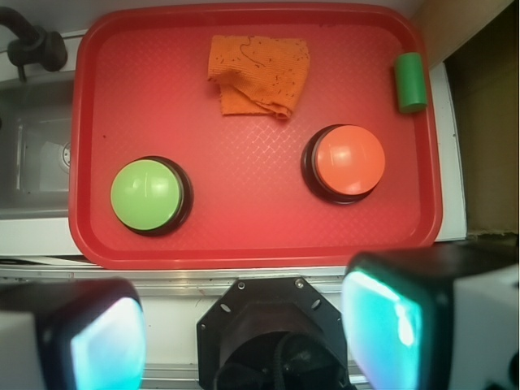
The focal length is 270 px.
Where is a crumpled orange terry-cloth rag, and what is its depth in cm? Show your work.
Position in the image: (260, 75)
Opposite edges: (208, 73), (305, 79)
Apparent size = √((305 - 208)² + (79 - 73)²) = 97 px
Actual size ≈ 10.0 cm
Distance from the camera = focal length · actual size / apparent size = 270 · 10.0 / 97 = 27.8 cm
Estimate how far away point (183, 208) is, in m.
0.272
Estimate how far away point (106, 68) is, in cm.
30.1
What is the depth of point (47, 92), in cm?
30.1
